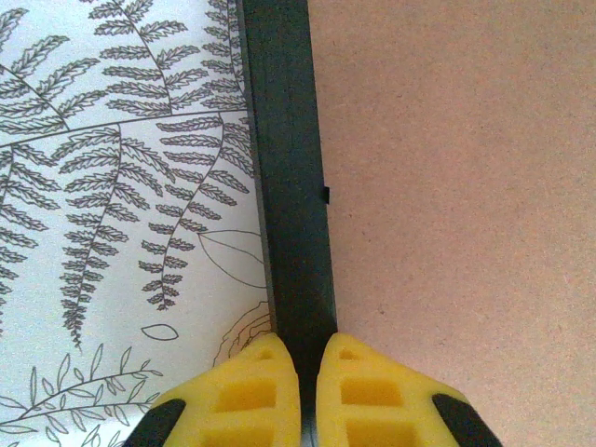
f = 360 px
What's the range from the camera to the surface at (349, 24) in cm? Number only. 10
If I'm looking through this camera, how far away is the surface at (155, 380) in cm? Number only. 10
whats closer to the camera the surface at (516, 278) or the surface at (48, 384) surface at (48, 384)
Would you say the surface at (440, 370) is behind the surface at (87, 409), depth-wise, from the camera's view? yes
